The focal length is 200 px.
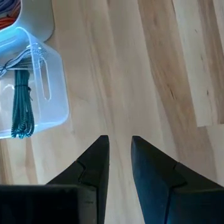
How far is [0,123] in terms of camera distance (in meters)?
0.371

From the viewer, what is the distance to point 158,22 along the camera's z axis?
274 millimetres

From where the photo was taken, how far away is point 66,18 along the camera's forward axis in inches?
12.66

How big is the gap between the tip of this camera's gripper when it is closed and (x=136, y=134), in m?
0.180

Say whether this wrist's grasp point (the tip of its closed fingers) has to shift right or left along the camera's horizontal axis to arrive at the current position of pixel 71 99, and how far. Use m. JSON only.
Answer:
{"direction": "left", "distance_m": 0.070}

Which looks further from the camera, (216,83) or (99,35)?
(99,35)

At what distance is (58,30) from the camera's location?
1.074 ft

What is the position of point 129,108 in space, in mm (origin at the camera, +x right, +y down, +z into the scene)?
(25, -5, 290)

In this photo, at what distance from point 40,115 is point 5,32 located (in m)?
0.123

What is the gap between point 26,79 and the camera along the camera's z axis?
0.301 metres

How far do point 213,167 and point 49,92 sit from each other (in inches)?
9.17

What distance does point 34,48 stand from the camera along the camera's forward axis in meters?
0.255

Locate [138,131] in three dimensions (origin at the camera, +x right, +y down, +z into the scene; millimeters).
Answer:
(37, 28, 286)

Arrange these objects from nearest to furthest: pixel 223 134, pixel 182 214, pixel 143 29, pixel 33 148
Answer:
pixel 182 214
pixel 223 134
pixel 143 29
pixel 33 148

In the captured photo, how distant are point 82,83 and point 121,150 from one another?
11.8 centimetres

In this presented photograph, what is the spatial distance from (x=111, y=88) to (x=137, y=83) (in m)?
0.039

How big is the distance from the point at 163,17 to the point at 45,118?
0.206 metres

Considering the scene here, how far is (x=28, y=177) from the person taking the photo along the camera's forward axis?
1.156 ft

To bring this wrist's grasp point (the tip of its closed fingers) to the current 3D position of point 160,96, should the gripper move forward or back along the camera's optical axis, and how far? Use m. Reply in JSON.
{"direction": "forward", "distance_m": 0.166}

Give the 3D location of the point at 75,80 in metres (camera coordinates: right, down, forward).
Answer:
(-0.058, -0.050, 0.318)

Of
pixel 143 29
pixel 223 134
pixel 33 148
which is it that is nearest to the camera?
pixel 223 134

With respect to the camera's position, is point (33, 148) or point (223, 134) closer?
point (223, 134)

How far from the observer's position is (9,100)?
1.190 feet

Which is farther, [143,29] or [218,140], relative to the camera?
[143,29]

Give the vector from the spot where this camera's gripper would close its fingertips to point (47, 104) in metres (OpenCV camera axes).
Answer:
(-0.090, -0.030, 0.150)

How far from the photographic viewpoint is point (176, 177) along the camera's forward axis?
64 millimetres

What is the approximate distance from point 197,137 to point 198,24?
143 millimetres
